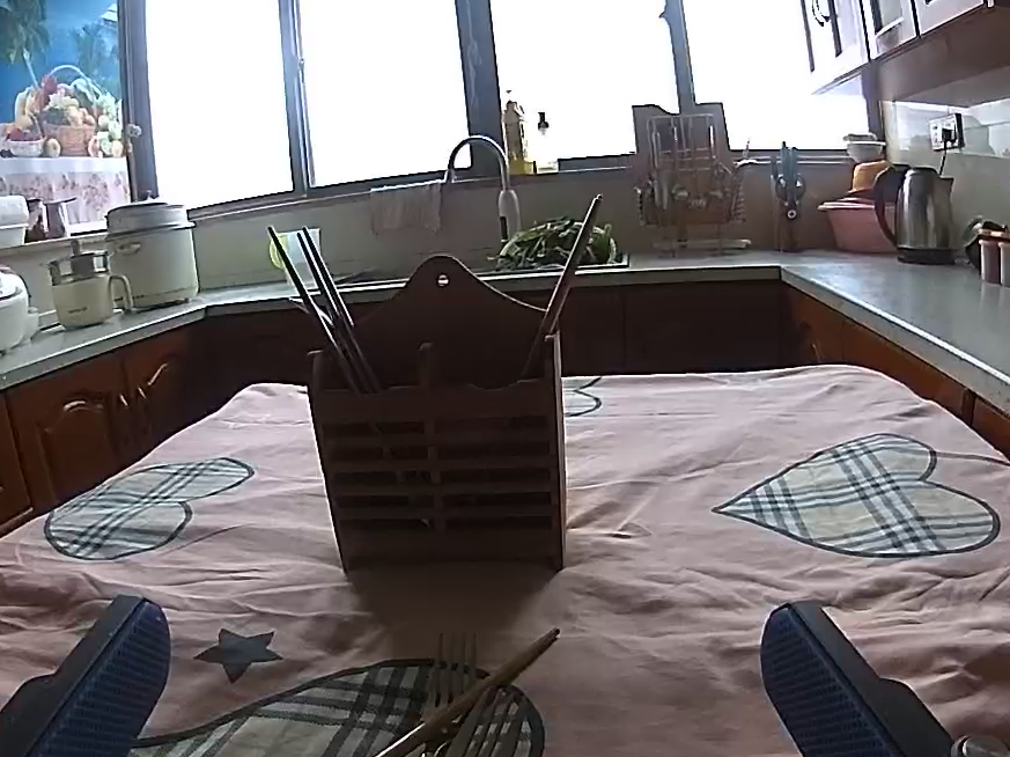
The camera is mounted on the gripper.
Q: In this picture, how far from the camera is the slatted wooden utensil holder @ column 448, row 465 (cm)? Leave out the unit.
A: 42
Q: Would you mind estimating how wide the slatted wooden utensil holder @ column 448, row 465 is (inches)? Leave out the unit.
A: 6
